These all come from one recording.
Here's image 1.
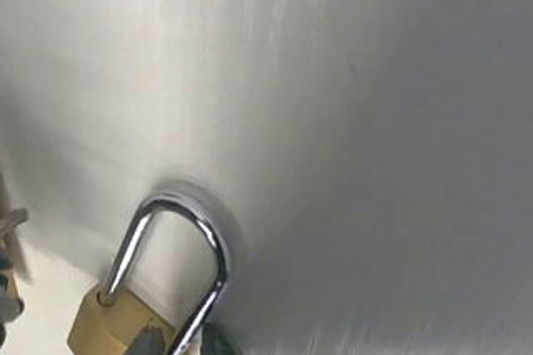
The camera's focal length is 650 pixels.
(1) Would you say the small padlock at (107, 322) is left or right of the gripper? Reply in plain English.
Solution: Left!
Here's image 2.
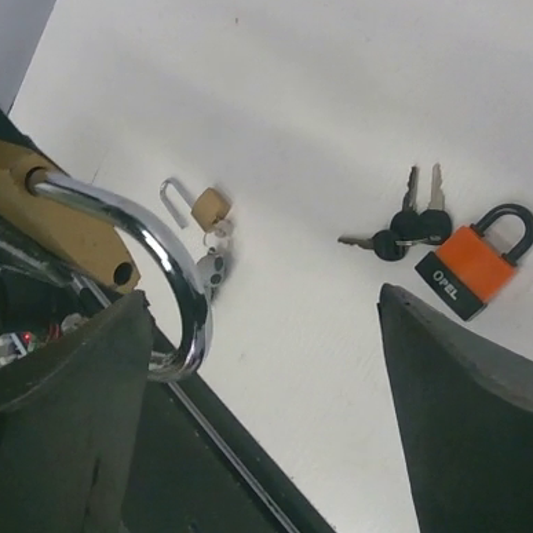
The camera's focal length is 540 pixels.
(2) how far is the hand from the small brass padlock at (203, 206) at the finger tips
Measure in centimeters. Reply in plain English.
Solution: roughly 31.6 centimetres
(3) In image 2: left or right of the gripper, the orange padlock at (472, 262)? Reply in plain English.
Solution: Pretty sure it's right.
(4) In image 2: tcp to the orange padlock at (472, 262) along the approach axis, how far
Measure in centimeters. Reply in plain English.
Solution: 10.9 centimetres ahead.
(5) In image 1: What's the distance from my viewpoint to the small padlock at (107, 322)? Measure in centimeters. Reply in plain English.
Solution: Around 15.6 centimetres.
